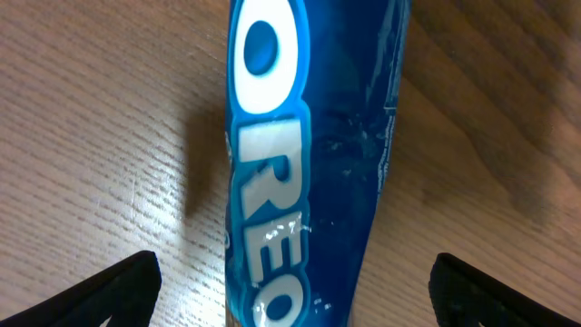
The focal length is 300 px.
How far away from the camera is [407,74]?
4.18 inches

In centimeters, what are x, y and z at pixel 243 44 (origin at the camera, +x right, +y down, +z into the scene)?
(-1.1, -2.7, 6.8)

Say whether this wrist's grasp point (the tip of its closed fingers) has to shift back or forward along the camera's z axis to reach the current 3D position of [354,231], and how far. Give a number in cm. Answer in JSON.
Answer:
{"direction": "back", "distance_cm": 1.9}

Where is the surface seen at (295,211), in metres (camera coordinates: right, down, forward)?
(0.001, 0.011, 0.070)

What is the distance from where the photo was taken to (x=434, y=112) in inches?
4.32

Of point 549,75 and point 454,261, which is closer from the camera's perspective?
point 454,261

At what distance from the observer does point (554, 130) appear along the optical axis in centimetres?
11.4

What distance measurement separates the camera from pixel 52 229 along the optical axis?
11.2cm

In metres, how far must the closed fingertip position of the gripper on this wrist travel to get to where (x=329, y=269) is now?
0.023

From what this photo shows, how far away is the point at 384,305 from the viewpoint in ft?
0.420

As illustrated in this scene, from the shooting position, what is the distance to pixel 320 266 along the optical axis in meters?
0.075

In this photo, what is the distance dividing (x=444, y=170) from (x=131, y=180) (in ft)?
0.393

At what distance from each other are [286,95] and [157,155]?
0.215 ft

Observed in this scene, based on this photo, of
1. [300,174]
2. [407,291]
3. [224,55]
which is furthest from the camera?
[407,291]

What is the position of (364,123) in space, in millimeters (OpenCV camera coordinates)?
(17, -10, 70)

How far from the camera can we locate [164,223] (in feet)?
0.373

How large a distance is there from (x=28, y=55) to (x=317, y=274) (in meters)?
0.117

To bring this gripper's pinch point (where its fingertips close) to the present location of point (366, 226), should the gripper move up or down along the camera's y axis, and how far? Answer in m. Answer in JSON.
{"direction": "up", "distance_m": 0.017}

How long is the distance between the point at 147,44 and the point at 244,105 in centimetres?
5.5

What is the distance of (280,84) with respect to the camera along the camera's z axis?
0.211ft

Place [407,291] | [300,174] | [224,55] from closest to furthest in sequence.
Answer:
1. [300,174]
2. [224,55]
3. [407,291]

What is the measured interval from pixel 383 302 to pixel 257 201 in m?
0.091

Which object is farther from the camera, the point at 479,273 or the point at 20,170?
the point at 20,170

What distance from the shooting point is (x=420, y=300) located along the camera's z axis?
12.8 centimetres

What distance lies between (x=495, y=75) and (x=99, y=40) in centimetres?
14.0

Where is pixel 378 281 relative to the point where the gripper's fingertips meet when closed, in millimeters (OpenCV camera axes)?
(37, 16, 30)

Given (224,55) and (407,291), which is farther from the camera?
(407,291)
